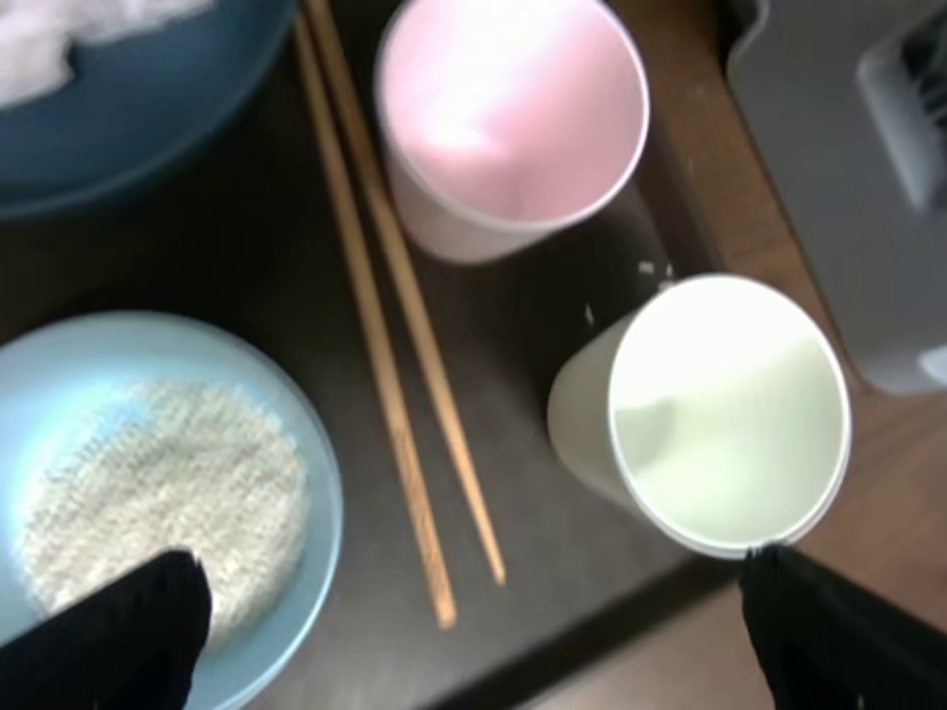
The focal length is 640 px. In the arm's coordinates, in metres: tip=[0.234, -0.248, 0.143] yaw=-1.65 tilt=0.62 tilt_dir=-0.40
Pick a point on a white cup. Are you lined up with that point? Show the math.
White cup: pixel (699, 411)
Where the gripper would land, going straight down: (379, 496)
Offset right in the picture ≈ 0.113 m
Offset up in the picture ≈ 0.032 m
Picture right, in the arm's axes = (cos(yaw), sin(yaw)) = (cos(-1.65), sin(-1.65)) = (-0.079, -0.997)
Picture up, in the arm's axes = (-sin(yaw), cos(yaw)) = (0.997, -0.079)
Move = offset right × picture right + offset up × picture up = 0.113 × (-0.079, -0.997) + 0.032 × (0.997, -0.079) = (0.023, -0.115) m
Target = tip + move = (0.234, -0.248) + (0.023, -0.115) = (0.257, -0.363) m
Distance to move = √(0.023² + (-0.115)²) = 0.117 m
Lined up (within 0.02 m)? 0.117 ≥ 0.02, so no
